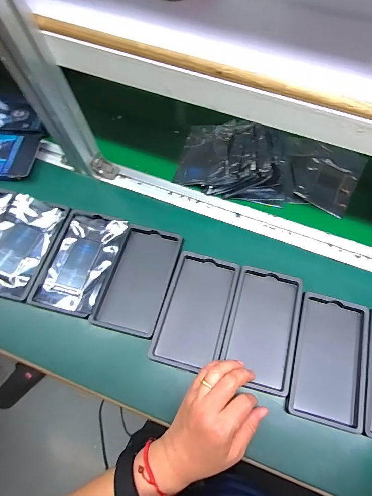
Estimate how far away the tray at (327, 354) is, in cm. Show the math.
Endpoints: (341, 300), (323, 423)
True size ≈ 16.9 cm
Size in pixels = √((341 - 323)² + (423 - 300)²) = 124 px
Focal length ≈ 280 px
Distance from the camera = focal length × true size / size in pixels = 280 × 16.9 / 124 = 38.2 cm
